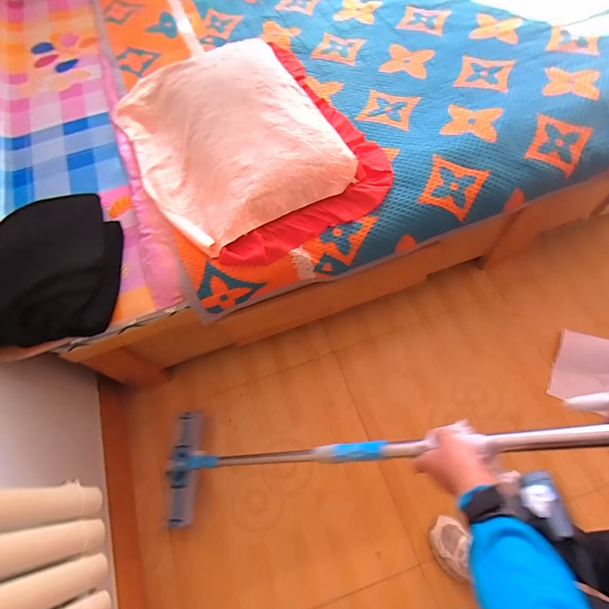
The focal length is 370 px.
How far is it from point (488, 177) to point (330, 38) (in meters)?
0.641

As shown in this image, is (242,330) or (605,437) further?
(242,330)

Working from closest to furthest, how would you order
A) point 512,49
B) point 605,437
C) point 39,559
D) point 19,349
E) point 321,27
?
point 605,437, point 39,559, point 19,349, point 512,49, point 321,27

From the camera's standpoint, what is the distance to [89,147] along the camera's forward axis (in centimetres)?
99.6

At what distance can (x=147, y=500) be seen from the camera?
1033 mm

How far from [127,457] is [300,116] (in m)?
1.024

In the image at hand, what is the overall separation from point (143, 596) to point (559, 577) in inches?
39.31

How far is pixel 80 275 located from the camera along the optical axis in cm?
74.1

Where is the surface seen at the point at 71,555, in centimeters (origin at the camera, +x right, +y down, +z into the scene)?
(-39.3, 42.4, 62.4)

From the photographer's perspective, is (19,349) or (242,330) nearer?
(19,349)

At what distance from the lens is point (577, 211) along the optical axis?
1.180 metres

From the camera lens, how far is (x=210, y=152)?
0.826 metres

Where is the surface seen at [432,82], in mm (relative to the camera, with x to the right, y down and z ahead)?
(340, -588, 979)

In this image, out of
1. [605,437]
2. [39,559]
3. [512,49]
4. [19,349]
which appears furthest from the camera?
[512,49]

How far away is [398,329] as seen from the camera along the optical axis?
119.0 cm

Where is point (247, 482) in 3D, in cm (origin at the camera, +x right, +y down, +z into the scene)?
(-16.2, 50.6, 104.9)

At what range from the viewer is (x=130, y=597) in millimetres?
904

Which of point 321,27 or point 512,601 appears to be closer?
point 512,601

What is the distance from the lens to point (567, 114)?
2.903 feet

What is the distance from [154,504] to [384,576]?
64.5 cm

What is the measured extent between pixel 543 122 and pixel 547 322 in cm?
65.9

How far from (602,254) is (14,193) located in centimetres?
181.0

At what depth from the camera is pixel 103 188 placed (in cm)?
93.3
